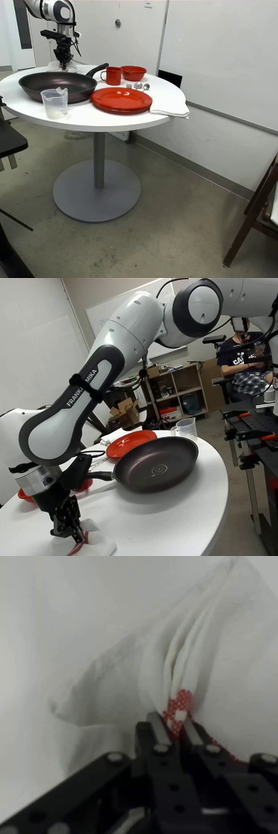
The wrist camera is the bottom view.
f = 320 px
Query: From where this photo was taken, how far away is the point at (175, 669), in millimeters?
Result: 174 mm.
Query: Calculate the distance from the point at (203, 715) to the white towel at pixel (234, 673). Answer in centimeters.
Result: 2.9 cm.
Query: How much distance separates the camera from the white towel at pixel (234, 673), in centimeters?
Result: 18.4 cm.
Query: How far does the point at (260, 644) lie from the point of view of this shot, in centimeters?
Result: 18.6 cm.
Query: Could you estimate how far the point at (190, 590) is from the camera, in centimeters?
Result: 18.0 cm.
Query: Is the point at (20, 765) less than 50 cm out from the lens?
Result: Yep.
